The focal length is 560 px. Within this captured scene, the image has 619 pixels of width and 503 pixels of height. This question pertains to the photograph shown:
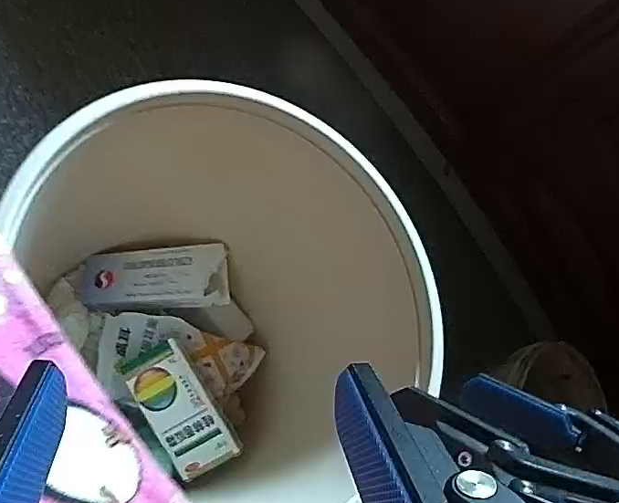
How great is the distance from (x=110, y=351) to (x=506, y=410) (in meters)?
0.321

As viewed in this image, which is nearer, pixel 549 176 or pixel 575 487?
pixel 575 487

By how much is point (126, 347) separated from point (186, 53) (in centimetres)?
61.8

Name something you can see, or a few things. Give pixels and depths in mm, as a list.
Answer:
- white bin (418, 284): 360 mm

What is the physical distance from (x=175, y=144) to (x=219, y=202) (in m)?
0.085

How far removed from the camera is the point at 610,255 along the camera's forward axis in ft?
2.951

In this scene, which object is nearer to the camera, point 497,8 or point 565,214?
point 497,8

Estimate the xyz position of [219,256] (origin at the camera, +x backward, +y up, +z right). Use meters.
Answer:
(-0.461, -0.004, -0.074)

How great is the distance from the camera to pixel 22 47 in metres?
0.744

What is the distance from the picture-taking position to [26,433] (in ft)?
0.282

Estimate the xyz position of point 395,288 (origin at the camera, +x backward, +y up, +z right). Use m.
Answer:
(-0.372, -0.025, 0.058)

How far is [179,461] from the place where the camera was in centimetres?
40.6

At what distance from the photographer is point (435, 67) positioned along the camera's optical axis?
3.122 ft

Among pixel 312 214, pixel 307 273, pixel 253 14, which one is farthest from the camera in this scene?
pixel 253 14

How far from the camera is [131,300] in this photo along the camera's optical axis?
1.480 feet

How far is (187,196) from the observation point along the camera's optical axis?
407mm

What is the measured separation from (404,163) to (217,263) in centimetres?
67.9

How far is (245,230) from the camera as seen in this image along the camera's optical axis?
446 millimetres
